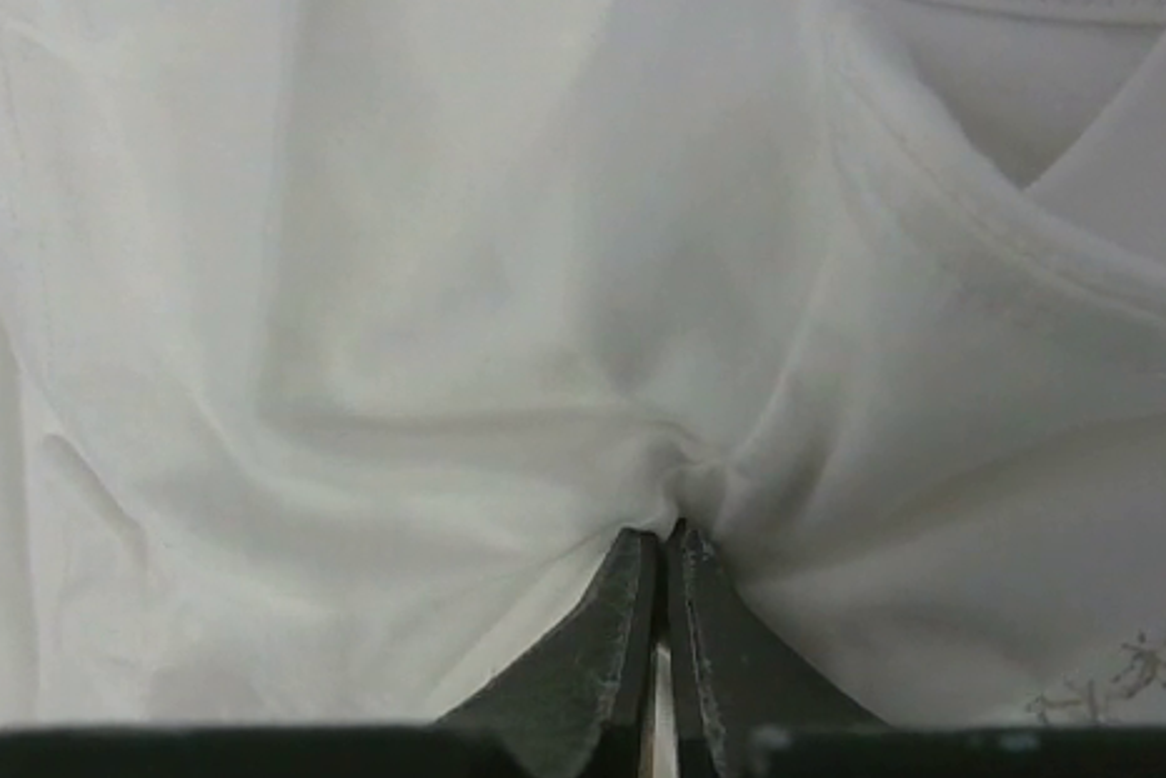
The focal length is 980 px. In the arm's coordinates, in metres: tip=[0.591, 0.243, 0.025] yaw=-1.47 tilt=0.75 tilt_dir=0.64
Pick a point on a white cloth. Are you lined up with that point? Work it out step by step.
White cloth: pixel (456, 231)
Spot straight below the gripper: (663, 551)
Error right in the picture ≈ -0.036 m
Error up in the picture ≈ 0.047 m
Picture right, in the arm's axes = (cos(yaw), sin(yaw)) = (cos(-1.47), sin(-1.47)) = (0.101, -0.995)
Picture up, in the arm's axes = (-sin(yaw), cos(yaw)) = (0.995, 0.101)
Move = error right × picture right + error up × picture up = -0.036 × (0.101, -0.995) + 0.047 × (0.995, 0.101) = (0.043, 0.041) m
Target = tip + move = (0.591, 0.243) + (0.043, 0.041) = (0.634, 0.284) m
Distance to move = √(0.043² + 0.041²) = 0.059 m
Lined up (within 0.02 m)? 0.059 ≥ 0.02, so no
